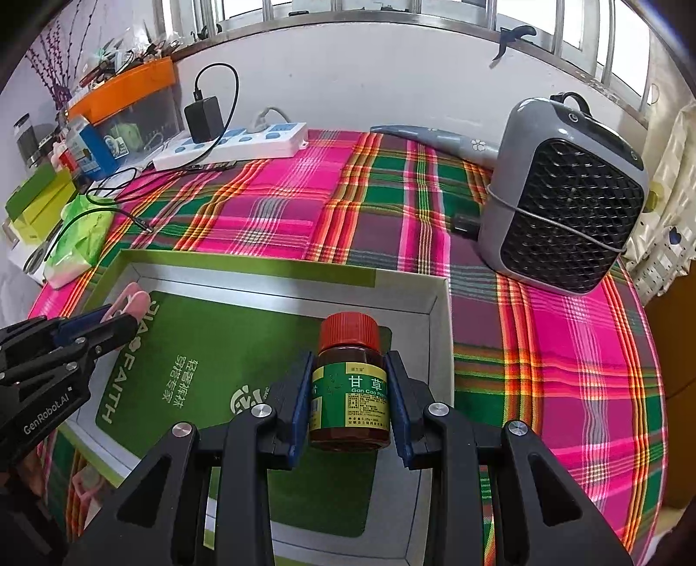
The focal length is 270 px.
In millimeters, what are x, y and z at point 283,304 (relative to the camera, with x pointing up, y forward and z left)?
(-8, 163, 39)

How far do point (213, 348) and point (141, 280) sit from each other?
11.2cm

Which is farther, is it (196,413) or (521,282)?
(521,282)

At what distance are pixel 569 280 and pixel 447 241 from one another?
3.97 inches

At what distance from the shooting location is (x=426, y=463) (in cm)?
6.4

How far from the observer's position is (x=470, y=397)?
0.13m

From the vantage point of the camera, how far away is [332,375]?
0.10m

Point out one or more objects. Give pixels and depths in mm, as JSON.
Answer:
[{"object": "brown medicine bottle", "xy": [349, 383], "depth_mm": 92}, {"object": "grey fan heater", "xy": [565, 204], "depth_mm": 111}, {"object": "plaid tablecloth", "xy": [278, 209], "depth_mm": 221}]

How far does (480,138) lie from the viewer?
412 mm

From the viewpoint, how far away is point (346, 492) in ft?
0.33

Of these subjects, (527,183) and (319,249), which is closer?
(527,183)

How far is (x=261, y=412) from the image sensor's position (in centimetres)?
7.5

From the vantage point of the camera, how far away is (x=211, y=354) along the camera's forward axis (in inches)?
5.68

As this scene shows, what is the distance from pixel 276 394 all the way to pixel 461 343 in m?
0.11

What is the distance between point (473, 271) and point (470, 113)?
0.40 metres

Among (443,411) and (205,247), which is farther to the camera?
(205,247)

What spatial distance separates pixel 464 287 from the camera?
17.3cm

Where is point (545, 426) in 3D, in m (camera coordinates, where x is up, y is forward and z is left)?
(-0.079, 0.111, -0.118)
